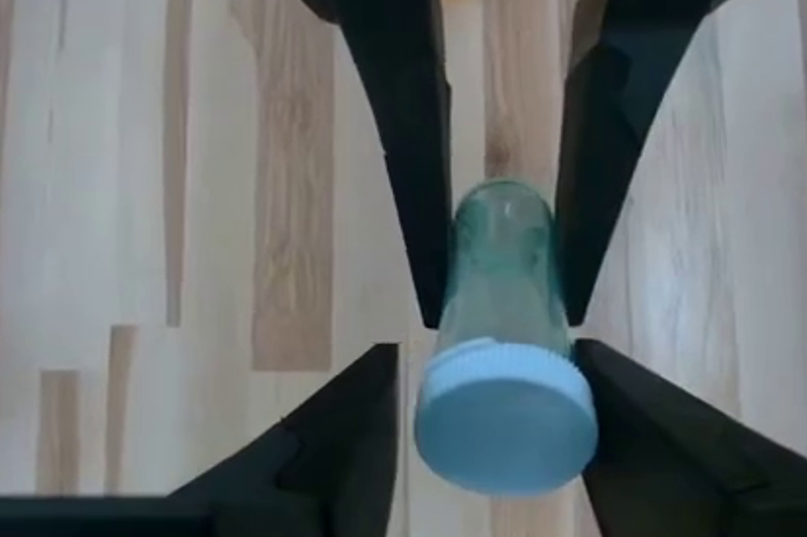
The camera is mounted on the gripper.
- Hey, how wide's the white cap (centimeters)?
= 2.4
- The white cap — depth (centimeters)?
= 8.3
